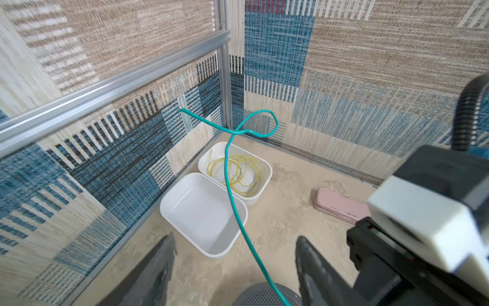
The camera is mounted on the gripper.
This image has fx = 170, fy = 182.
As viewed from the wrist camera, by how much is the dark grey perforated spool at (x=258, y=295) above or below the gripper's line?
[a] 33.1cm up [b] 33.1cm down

b

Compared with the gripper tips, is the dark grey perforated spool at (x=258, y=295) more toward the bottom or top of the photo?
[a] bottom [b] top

a

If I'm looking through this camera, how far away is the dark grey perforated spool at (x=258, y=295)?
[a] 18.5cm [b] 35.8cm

b

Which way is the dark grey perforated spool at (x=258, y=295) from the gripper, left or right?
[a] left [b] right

b

